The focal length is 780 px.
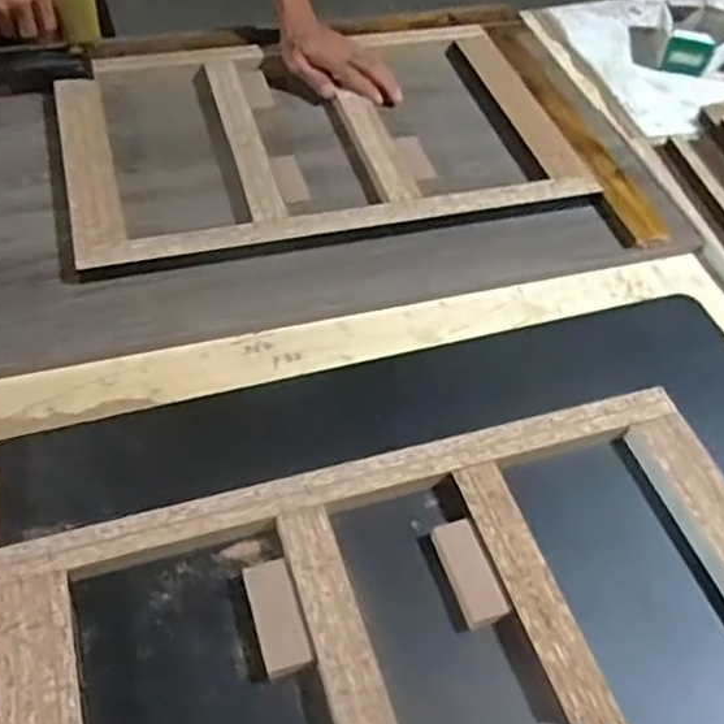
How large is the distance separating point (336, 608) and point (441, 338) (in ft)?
1.03

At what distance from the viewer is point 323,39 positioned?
1.00m

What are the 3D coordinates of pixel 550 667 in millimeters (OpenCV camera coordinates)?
(131, 212, 532)

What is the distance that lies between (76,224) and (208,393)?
0.783 feet

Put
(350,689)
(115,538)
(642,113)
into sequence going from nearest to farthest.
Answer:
(350,689)
(115,538)
(642,113)

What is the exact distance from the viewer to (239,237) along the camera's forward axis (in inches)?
31.58

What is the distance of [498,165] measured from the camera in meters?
0.92

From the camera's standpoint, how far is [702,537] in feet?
2.01

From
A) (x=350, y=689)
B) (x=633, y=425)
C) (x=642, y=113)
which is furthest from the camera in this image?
(x=642, y=113)

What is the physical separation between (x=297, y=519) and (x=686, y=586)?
308mm

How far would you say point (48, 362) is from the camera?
2.393 ft

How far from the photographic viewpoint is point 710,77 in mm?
1135

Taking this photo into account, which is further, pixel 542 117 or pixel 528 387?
pixel 542 117

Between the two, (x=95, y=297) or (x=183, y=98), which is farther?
(x=183, y=98)

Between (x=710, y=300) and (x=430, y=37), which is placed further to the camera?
(x=430, y=37)

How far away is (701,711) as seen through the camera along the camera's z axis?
21.85 inches

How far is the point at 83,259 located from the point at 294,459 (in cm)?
28.8

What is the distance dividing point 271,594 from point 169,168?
53.0cm

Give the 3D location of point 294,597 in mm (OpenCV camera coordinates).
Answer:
(-49, 170, 560)

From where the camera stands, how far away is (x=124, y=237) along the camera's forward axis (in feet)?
2.59

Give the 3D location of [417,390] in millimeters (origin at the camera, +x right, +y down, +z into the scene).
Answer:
(54, 28, 753)

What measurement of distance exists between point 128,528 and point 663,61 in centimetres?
96.5

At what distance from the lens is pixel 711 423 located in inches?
28.13
